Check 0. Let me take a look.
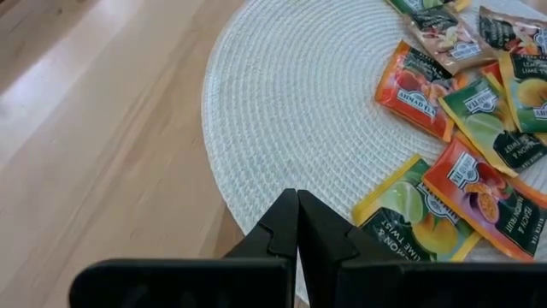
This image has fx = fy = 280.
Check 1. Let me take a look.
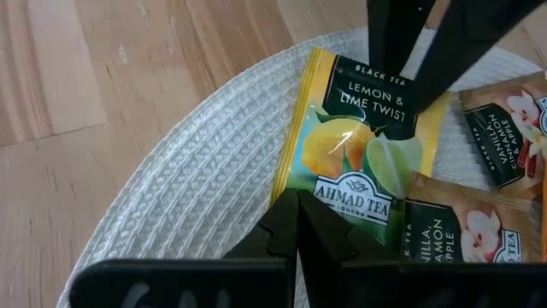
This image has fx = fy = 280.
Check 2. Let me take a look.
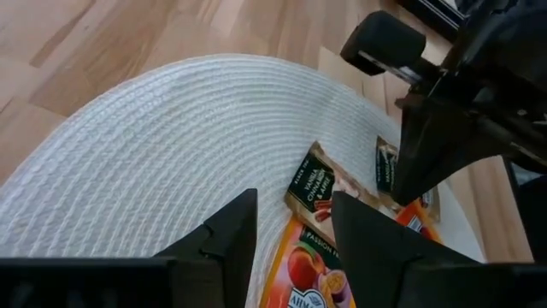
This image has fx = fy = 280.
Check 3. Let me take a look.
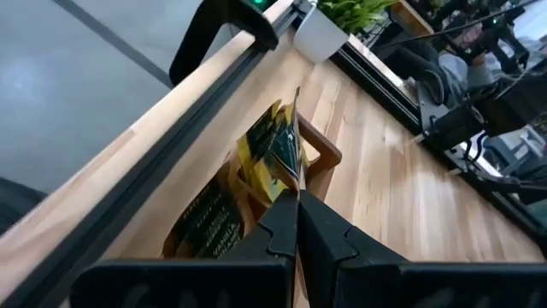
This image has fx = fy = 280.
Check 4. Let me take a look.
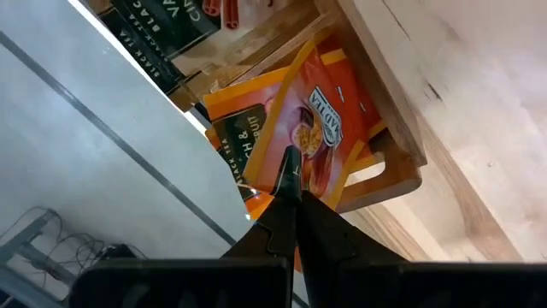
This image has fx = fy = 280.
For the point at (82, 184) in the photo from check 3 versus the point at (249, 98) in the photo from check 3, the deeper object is the point at (249, 98) in the photo from check 3.
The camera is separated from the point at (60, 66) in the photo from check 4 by 51.7 inches.
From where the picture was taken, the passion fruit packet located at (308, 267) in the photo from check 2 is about 6.8 inches away.
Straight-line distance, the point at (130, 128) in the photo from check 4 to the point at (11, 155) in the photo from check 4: 41.6 inches.
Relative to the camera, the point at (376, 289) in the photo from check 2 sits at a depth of 2.8 inches.
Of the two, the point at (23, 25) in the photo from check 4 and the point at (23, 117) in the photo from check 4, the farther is the point at (23, 117) in the photo from check 4.
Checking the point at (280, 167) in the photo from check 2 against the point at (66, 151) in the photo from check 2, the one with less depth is the point at (66, 151) in the photo from check 2.
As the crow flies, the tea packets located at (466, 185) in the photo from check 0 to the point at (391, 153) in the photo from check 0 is 2.0 inches.
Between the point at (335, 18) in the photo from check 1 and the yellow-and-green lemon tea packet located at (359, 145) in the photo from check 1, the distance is 2.4 inches.
